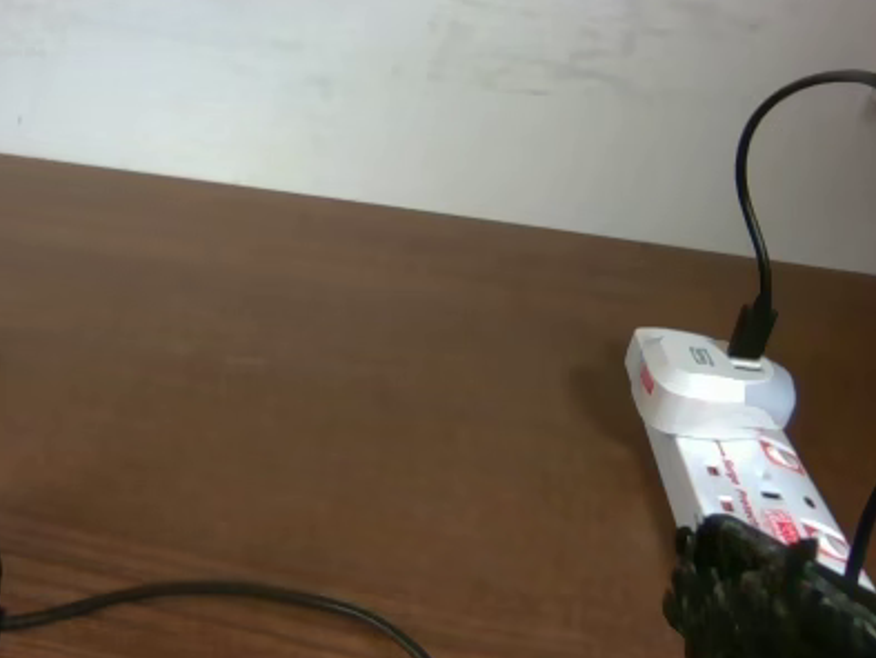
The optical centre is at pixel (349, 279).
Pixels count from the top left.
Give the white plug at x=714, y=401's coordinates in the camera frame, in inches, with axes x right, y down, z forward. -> [6.9, 2.3, 13.6]
